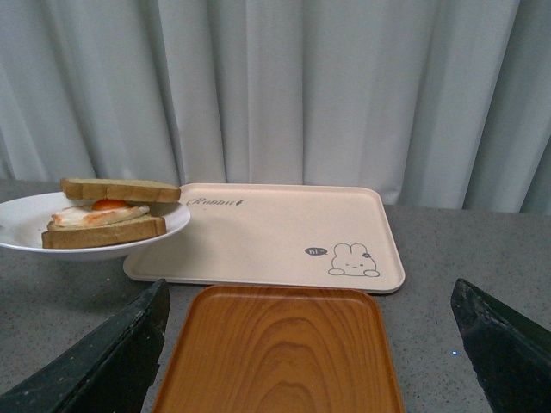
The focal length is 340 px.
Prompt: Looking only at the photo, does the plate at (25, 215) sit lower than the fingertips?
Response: no

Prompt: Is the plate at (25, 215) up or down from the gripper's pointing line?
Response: down

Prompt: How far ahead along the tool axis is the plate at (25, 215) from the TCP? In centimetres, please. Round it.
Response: roughly 28 centimetres

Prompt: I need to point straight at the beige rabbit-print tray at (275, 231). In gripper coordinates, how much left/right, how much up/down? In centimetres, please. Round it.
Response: 1 centimetre to the left, 23 centimetres down

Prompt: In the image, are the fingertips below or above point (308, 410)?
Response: above

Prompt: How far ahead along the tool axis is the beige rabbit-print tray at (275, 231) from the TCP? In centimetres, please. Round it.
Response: roughly 38 centimetres

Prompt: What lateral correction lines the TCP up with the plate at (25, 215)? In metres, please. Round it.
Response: 0.32 metres to the left

